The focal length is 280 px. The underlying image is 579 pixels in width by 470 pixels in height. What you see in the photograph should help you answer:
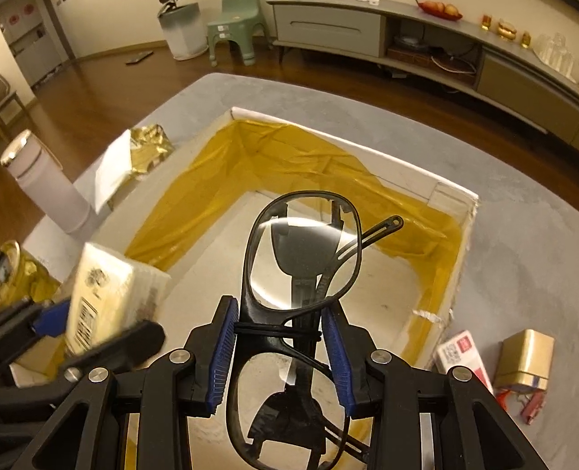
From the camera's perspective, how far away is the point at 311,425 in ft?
0.307

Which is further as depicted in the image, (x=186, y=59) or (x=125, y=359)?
(x=186, y=59)

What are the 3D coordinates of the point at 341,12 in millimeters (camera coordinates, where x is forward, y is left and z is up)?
(998, -263, 1063)

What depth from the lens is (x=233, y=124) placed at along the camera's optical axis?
24.3 cm

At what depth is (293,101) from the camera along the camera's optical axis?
17.39 inches

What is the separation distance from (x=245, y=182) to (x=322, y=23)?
51.14 inches

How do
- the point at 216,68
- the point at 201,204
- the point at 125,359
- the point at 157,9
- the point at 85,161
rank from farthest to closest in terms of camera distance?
the point at 157,9
the point at 216,68
the point at 85,161
the point at 201,204
the point at 125,359

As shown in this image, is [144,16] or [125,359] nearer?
[125,359]

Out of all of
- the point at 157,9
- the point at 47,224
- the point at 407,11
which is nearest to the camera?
the point at 47,224

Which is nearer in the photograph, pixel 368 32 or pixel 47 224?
pixel 47 224

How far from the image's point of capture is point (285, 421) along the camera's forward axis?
94 millimetres

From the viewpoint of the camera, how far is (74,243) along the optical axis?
1.058ft

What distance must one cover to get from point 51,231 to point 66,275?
12.2 cm

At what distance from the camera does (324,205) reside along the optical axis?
130 mm

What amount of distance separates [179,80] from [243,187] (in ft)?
5.738

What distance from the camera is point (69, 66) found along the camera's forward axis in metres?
2.970

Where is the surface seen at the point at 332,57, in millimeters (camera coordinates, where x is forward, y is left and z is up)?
(1500, -286, 1131)

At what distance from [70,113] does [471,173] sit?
2.775 metres

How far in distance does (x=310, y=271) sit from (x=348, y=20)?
141.0cm

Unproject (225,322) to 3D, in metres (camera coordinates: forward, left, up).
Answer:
(0.096, 0.023, -0.032)

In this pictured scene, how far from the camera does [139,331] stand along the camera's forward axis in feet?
0.330

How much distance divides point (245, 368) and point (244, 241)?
20.0 cm

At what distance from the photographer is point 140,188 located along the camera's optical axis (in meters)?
0.195
